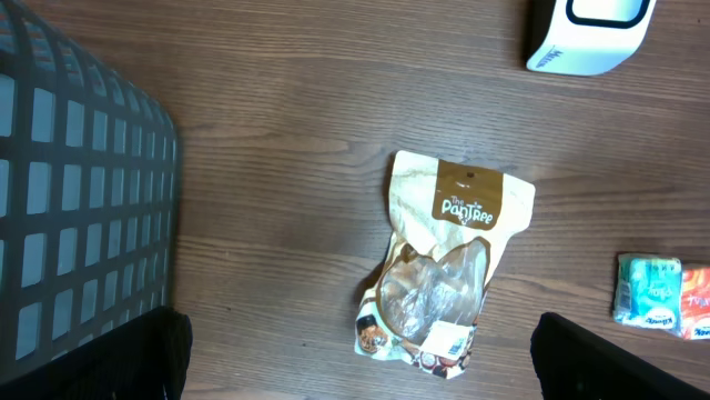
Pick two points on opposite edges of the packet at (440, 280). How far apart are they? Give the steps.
Real size ≈ 21.2 cm
Edges: (420, 368), (468, 167)
Size in the image = √((468 − 420)² + (368 − 167)²) = 207 px
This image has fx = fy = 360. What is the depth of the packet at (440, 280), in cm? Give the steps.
Depth = focal length × real size ÷ size in the image = 360 × 21.2 ÷ 207 = 36.9 cm
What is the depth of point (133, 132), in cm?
27.3
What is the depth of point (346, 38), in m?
0.39
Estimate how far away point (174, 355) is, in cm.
9.4
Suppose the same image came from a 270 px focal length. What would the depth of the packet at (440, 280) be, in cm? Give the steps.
Depth = focal length × real size ÷ size in the image = 270 × 21.2 ÷ 207 = 27.7 cm
